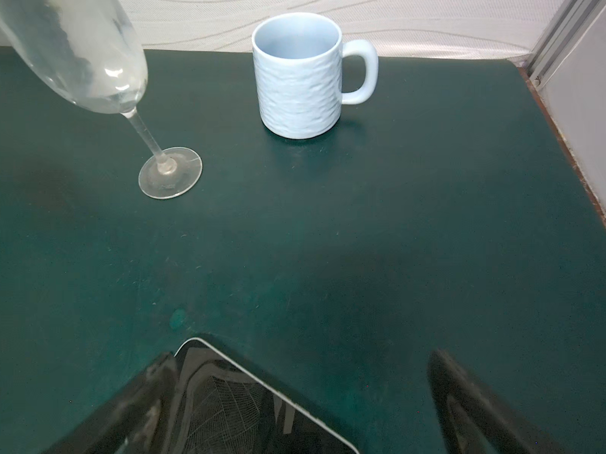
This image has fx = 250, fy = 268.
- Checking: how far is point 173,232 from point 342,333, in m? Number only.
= 0.185
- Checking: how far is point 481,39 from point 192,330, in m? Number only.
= 0.537
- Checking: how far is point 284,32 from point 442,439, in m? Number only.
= 0.377
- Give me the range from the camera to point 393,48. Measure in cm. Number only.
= 41.2
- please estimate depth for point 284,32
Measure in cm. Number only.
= 28.8
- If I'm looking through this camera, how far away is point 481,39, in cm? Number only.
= 39.3
